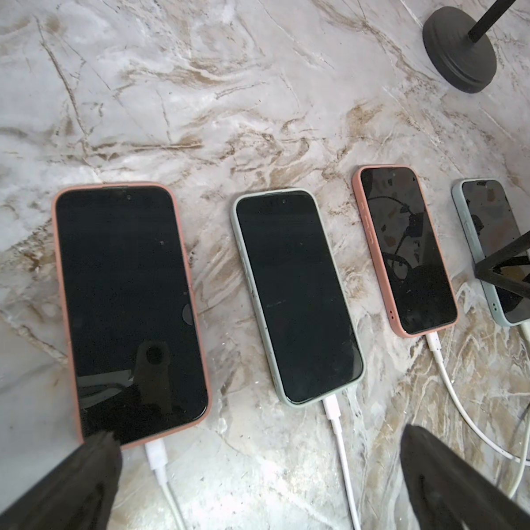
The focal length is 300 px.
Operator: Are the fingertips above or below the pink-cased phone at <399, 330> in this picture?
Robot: below
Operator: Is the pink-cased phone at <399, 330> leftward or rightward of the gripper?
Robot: right
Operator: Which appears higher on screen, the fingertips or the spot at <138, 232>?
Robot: the spot at <138, 232>
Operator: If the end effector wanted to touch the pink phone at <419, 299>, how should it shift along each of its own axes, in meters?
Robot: 0.140 metres right, 0.047 metres down and 0.162 metres forward
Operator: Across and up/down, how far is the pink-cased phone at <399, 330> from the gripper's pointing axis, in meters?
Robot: 0.117 metres right and 0.063 metres down
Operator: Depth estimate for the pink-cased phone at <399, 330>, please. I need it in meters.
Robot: 0.250 metres
